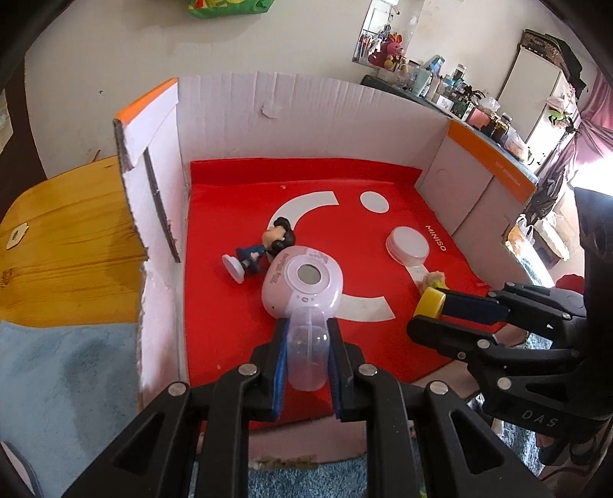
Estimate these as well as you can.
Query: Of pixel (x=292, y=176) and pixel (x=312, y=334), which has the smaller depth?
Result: pixel (x=312, y=334)
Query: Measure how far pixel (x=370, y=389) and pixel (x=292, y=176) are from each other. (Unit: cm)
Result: around 19.9 cm
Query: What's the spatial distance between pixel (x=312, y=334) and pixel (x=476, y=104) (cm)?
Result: around 178.0 cm
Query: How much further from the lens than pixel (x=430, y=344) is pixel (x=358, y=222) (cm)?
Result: around 9.1 cm
